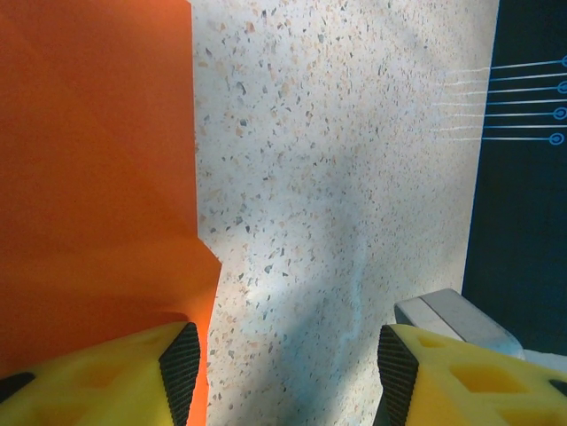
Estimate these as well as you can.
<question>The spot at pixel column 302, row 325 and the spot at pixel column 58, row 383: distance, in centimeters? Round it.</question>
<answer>approx 11 cm</answer>
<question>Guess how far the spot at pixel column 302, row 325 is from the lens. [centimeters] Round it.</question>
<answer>Roughly 16 cm.</answer>
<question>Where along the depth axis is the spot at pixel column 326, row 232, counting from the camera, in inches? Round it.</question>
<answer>The spot at pixel column 326, row 232 sits about 6 in away.</answer>
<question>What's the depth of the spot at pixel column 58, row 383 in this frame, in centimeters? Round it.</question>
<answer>About 6 cm from the camera.</answer>
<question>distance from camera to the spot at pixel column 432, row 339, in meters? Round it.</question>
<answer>Looks like 0.08 m.</answer>
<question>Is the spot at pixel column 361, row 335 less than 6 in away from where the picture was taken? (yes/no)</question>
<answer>no</answer>
